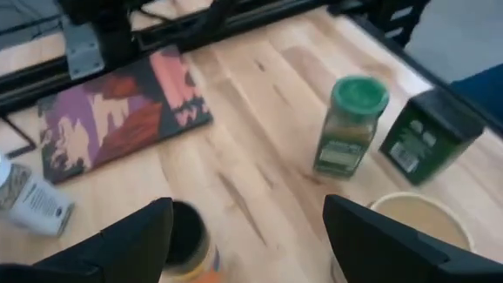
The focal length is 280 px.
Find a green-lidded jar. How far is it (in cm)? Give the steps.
Pixel: (358, 94)
Endpoints: (325, 120), (374, 132)
Span in pixels = sqrt((374 - 325)^2 + (132 - 120)^2) = 50 px
Real span ≈ 4.1 cm
Distance = focal length * real span / span in pixels = 280 * 4.1 / 50 = 23.0 cm
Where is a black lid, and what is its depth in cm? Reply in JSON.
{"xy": [436, 103], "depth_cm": 24.7}
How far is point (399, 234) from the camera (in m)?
0.071
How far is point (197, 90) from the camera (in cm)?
38.2
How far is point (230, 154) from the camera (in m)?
0.337
